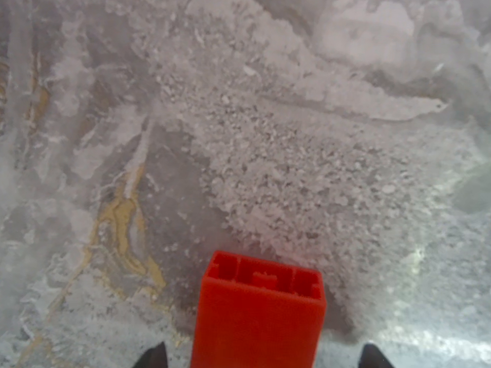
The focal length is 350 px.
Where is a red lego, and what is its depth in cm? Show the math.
Location: (261, 304)
Endpoints: (195, 331), (314, 355)
Size in the image = sqrt((314 - 195)^2 + (355 - 331)^2) = 121 px
Actual size ≈ 3.1 cm
Depth = focal length * actual size / size in the image = 350 * 3.1 / 121 = 9.0 cm
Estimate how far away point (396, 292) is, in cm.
10.0
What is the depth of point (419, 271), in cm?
9.8
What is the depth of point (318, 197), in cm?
9.6
